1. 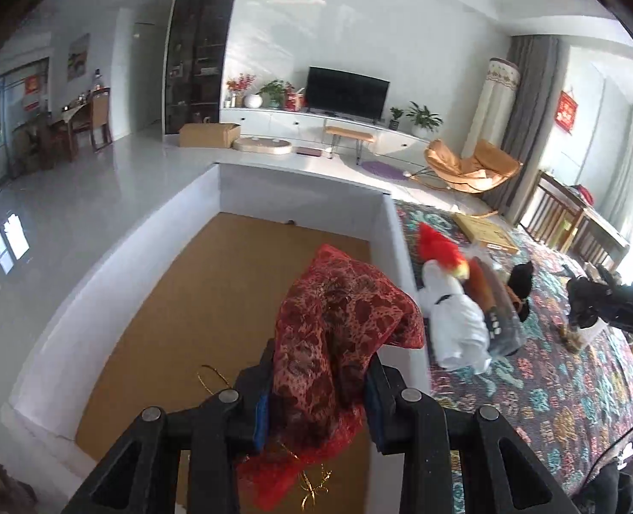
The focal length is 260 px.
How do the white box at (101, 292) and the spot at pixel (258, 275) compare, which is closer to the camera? The white box at (101, 292)
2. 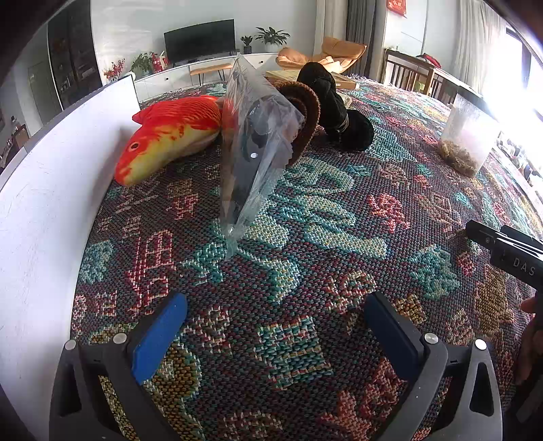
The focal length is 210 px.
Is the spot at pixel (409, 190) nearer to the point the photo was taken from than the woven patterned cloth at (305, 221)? Nope
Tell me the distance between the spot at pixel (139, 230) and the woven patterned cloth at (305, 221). 5.0 inches
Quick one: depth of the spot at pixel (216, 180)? 6.8 inches
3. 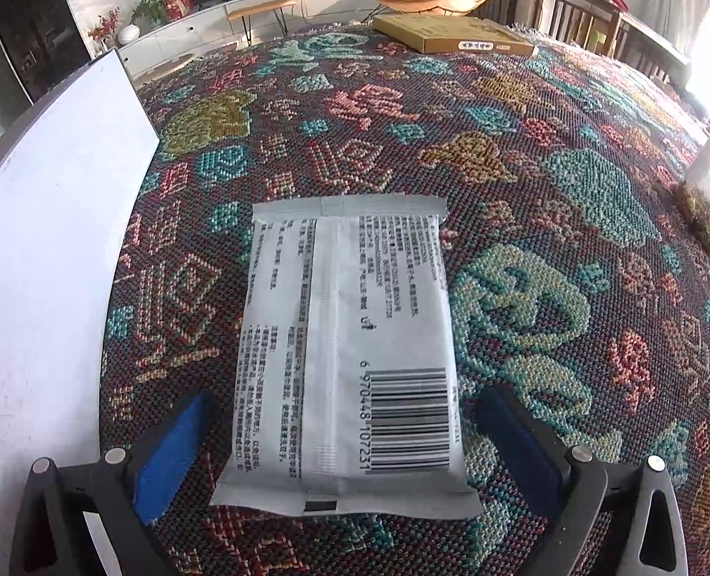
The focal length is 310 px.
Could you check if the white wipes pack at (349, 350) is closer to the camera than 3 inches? Nope
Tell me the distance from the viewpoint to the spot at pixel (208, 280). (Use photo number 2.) 4.7 inches
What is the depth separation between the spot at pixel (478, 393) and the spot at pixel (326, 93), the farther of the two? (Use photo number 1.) 86.9 inches
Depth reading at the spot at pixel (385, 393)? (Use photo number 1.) 3.0 inches
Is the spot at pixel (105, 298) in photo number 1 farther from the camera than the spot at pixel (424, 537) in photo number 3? Yep
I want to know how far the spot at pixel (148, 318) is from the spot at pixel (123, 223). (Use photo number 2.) 4.2 inches
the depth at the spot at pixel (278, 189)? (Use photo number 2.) 6.5 inches
